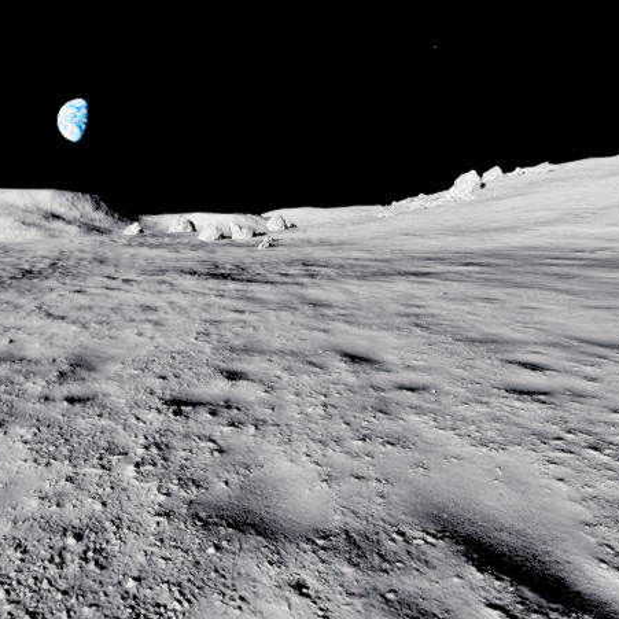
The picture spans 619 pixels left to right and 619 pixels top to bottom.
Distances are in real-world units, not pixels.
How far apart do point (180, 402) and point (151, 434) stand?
2.52ft

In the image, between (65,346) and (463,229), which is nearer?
(65,346)

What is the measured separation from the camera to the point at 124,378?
584 centimetres

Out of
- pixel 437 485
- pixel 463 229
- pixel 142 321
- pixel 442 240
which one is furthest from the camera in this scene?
pixel 463 229

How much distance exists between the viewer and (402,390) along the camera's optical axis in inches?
221

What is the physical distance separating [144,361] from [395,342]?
13.5ft

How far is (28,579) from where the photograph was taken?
2549mm

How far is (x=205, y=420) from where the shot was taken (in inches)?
184

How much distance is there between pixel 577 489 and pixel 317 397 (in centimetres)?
258

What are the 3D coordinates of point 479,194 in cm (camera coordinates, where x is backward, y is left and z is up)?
(-5032, -1854, 1285)

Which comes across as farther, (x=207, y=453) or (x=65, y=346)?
(x=65, y=346)

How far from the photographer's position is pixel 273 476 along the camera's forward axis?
146 inches

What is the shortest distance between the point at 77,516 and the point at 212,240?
154ft

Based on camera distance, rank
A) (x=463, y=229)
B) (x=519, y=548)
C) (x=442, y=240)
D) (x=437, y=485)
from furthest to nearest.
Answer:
(x=463, y=229), (x=442, y=240), (x=437, y=485), (x=519, y=548)

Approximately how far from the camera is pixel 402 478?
3.77 meters

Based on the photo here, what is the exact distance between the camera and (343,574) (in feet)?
9.06

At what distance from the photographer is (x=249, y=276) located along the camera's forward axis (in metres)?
16.2

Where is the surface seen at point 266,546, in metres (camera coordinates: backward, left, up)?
(-2.94, 0.29, -1.55)

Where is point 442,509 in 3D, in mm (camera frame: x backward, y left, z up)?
(-3400, -951, -1459)

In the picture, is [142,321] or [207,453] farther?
[142,321]

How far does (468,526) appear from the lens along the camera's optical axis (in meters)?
3.24

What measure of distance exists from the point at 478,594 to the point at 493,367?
4199mm

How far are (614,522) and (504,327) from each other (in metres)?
5.59
